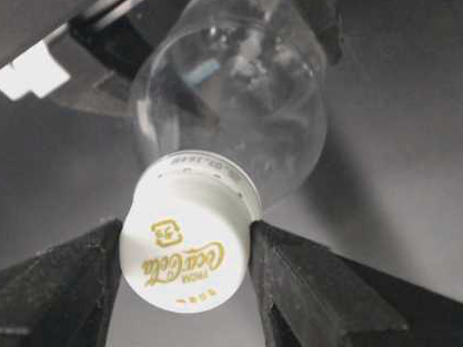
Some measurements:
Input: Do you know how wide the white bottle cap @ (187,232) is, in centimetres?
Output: 2.8 centimetres
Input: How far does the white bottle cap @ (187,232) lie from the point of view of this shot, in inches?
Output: 6.3 inches
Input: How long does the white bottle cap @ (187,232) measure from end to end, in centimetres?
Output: 4.0 centimetres
